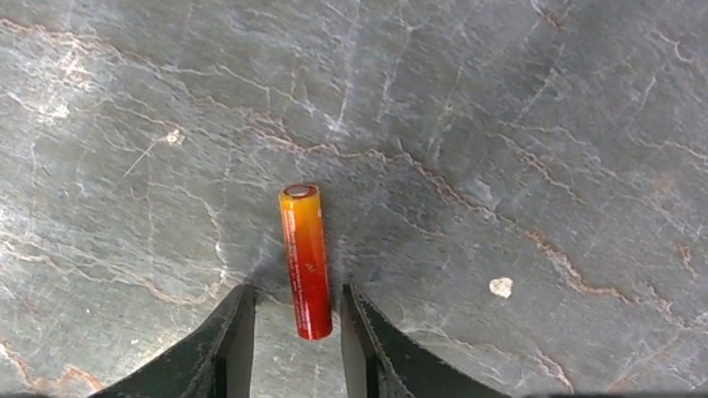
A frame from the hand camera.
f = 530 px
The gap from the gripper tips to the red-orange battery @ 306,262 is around 0.015 m.
